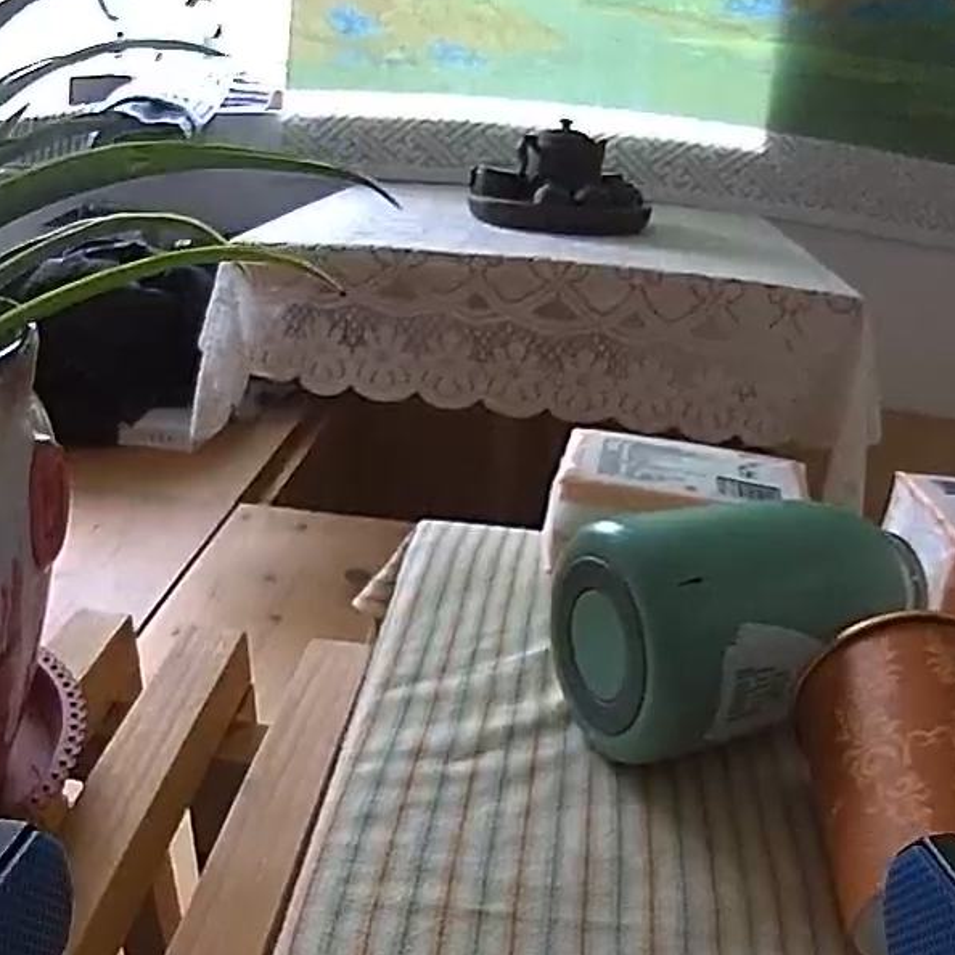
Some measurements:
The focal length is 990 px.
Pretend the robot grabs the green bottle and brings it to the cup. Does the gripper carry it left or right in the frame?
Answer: right
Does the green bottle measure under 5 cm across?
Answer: no
